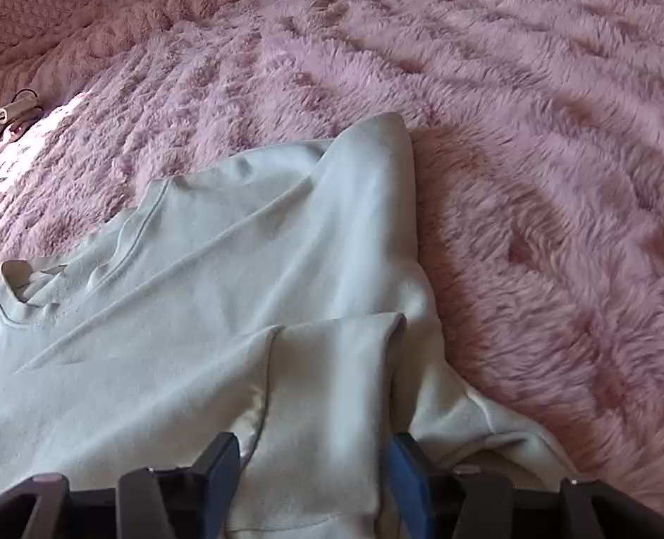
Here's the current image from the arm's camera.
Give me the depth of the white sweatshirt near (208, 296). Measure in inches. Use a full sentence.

The white sweatshirt near (208, 296) is at a depth of 10.9 inches.

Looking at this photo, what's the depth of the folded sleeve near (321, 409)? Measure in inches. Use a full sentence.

From the lens, the folded sleeve near (321, 409) is about 7.6 inches away.

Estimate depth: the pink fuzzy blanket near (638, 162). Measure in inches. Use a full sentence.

In camera coordinates, the pink fuzzy blanket near (638, 162) has a depth of 8.9 inches.

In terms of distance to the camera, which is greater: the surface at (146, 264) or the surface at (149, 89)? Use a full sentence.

Of the two, the surface at (146, 264) and the surface at (149, 89), the farther is the surface at (149, 89).

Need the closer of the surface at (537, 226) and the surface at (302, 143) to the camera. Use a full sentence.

In the comparison between the surface at (537, 226) and the surface at (302, 143), the closer to the camera is the surface at (537, 226).

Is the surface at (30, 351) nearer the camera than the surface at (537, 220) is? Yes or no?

No.

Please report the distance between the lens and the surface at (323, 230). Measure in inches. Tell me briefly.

The depth at the surface at (323, 230) is 10.9 inches.

